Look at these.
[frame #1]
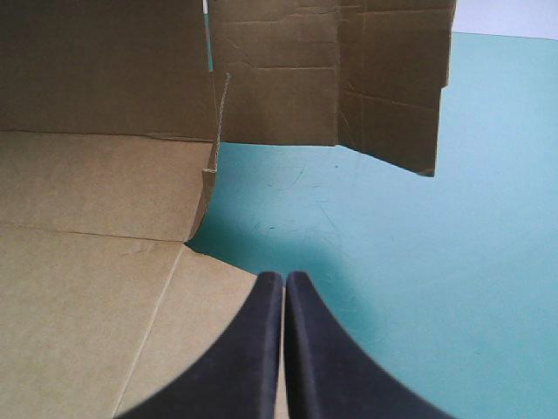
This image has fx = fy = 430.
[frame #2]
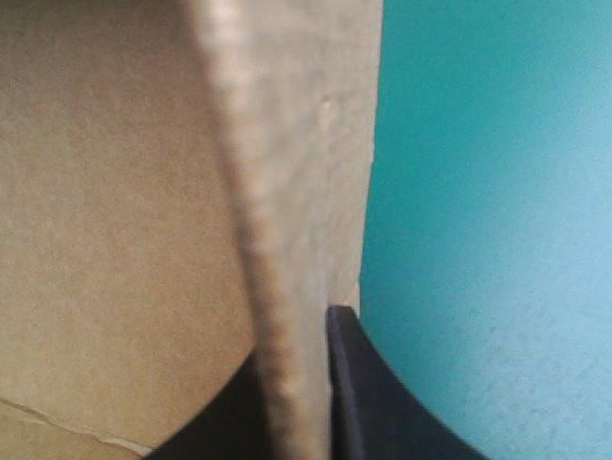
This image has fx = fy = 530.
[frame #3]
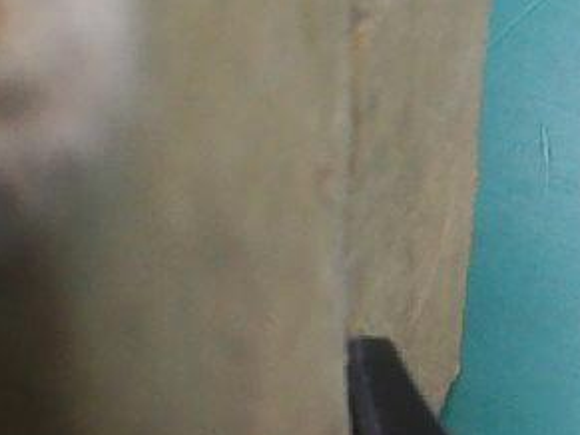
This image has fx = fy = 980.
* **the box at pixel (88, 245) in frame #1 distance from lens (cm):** 34.1
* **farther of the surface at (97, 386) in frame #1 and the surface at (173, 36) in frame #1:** surface at (173, 36) in frame #1
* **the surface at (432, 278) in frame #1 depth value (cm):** 33.3
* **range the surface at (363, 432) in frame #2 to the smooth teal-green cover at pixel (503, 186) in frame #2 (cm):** 29.8
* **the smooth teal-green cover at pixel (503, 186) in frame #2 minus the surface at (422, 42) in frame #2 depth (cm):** -6.4
